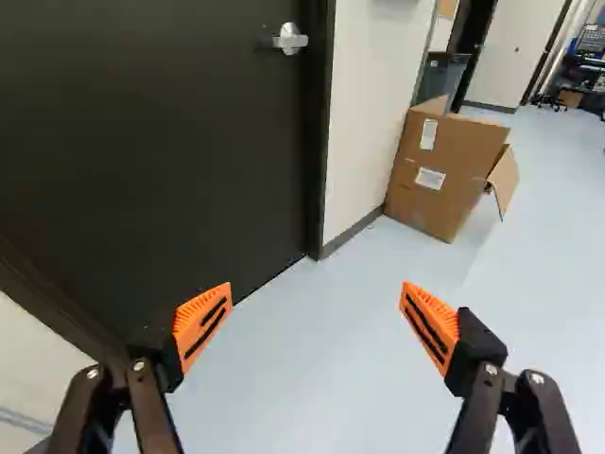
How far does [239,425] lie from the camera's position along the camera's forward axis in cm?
75.6

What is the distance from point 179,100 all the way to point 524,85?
5211 millimetres

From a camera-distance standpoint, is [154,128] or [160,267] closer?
[154,128]

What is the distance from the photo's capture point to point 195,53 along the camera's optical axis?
0.571 meters

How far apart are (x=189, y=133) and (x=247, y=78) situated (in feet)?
0.795

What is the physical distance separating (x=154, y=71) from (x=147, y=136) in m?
0.155

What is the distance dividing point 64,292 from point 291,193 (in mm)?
787

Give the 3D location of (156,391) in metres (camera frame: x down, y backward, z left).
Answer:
(0.065, -0.093, 0.065)

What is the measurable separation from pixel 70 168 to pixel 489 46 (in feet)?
17.304

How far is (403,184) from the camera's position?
1.421 m

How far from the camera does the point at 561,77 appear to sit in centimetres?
398.6

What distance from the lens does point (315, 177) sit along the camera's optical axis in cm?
101.0

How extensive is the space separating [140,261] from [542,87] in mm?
6757

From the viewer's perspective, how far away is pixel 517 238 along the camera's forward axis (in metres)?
1.427

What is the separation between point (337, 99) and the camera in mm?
849

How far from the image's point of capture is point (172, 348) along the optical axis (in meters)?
0.115

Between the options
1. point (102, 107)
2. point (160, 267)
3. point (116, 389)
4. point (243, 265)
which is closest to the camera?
point (116, 389)

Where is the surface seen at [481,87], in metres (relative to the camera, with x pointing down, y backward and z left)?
(-2.567, -3.779, -2.933)

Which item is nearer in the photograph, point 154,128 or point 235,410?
point 154,128

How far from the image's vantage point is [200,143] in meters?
0.675

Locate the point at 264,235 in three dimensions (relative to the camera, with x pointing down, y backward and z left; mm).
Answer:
(-5, -1018, 210)

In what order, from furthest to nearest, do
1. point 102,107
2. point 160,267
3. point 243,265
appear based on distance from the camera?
point 243,265
point 160,267
point 102,107

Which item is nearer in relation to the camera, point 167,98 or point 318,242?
point 167,98
